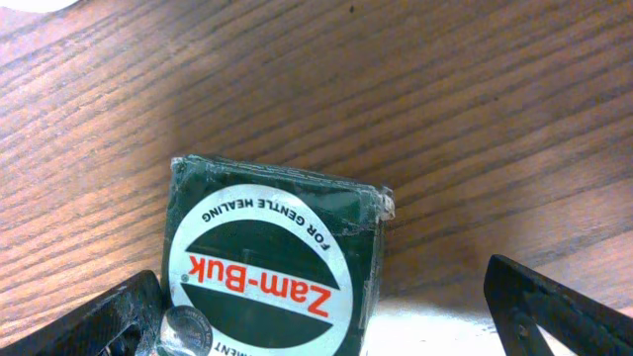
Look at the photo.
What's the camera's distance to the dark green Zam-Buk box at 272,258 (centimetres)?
It's 8.6 cm away.
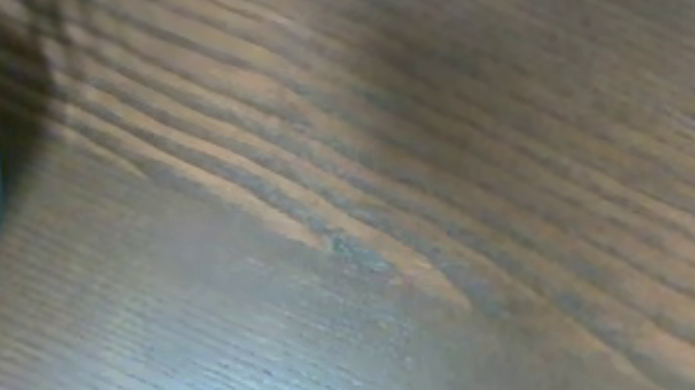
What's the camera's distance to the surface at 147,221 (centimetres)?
It's 29.9 cm away.
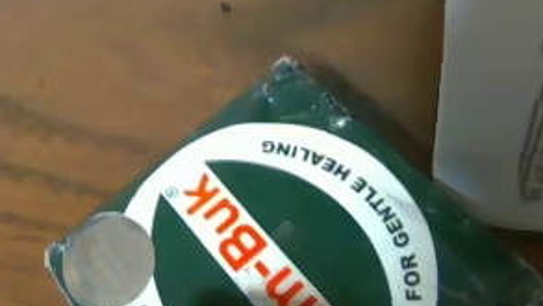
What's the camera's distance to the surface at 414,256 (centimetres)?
It's 9.3 cm away.
